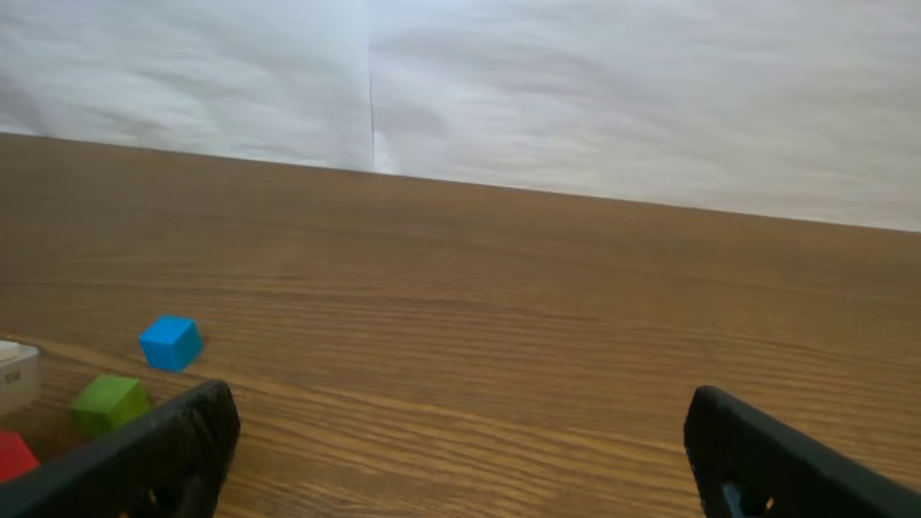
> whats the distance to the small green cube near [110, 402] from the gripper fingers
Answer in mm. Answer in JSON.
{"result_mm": 270}
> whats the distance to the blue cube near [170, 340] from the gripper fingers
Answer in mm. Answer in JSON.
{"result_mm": 299}
